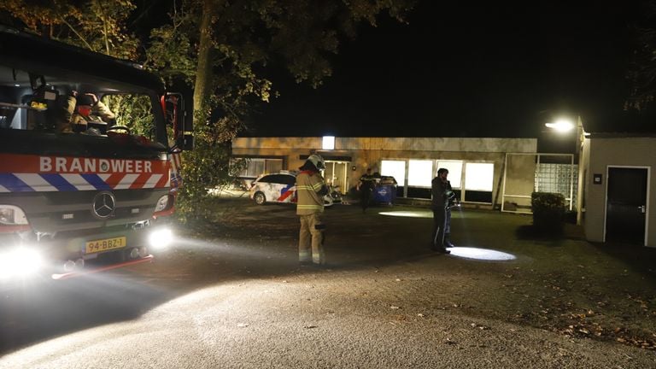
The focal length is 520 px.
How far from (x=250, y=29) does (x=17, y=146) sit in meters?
10.8

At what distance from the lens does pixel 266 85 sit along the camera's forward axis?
656 inches

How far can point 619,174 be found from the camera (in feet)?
42.7

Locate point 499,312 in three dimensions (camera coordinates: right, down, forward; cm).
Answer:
(217, 162, 665)

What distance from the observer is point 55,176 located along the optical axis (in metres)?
5.72

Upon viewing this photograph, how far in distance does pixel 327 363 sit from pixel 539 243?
10187mm

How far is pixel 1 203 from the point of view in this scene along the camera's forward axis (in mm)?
5207

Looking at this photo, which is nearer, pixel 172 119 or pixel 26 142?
pixel 26 142

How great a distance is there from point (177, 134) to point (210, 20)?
24.5 ft

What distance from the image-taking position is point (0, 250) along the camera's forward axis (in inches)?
207

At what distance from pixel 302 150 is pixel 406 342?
79.4 feet

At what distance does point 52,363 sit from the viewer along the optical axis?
453cm

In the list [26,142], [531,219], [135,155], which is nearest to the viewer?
[26,142]

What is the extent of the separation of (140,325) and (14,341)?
1.18 metres

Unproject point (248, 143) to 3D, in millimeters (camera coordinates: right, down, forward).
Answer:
(-4708, -2418, 31266)

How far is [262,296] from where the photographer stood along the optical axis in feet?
23.0

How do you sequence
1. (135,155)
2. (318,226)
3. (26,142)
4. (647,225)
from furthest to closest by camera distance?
(647,225) → (318,226) → (135,155) → (26,142)

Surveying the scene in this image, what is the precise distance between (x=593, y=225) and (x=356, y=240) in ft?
19.9

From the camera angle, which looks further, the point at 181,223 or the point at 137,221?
the point at 181,223

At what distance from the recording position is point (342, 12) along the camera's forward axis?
50.2 feet

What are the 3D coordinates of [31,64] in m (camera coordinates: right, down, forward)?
(-3.26, -1.32, 5.76)

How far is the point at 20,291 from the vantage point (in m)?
5.68

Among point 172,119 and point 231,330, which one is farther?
point 172,119
